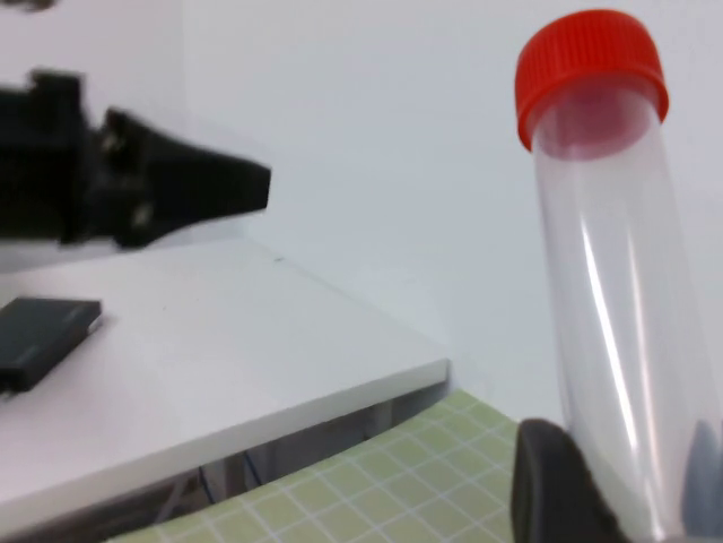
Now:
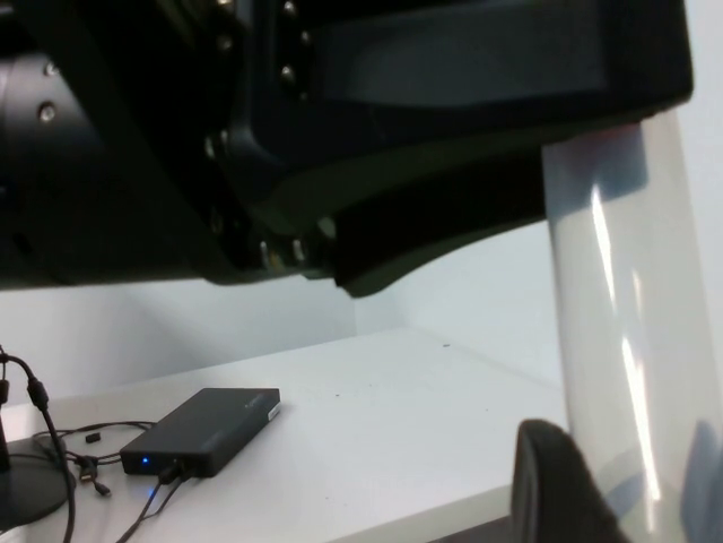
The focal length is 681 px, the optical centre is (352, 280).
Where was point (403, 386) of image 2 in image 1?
[231, 301]
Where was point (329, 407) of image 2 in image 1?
[154, 321]
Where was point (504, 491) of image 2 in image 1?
[311, 405]
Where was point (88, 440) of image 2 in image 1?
out of view
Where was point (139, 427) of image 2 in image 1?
out of view
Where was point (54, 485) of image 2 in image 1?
out of view
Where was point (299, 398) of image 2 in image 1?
[124, 310]
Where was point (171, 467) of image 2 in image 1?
out of view
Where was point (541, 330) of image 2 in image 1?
[362, 255]
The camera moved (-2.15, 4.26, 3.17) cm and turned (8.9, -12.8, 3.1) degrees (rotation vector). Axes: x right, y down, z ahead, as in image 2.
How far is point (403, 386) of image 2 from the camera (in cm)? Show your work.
Same point in image 1: (231, 301)
Lens distortion: small
Corrected for the turn = (231, 301) rotated by (-8.9, 12.8, -3.1) degrees = (388, 410)
Shift in y = 410 − 386 = 24 px
Pixels from centre = 410 − 280 = 130 px
Depth = (focal length × move down − pixels from centre × move ahead) / shift = (681 × 4.26 − 130 × 3.17) / 24 = (2901.06 − 412.1) / 24 = 2488.96 / 24 = 103.7 cm
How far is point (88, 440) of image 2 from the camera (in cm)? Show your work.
Same point in image 1: out of view, so can't triangulate
Depth by eye ≈ 98.7 cm
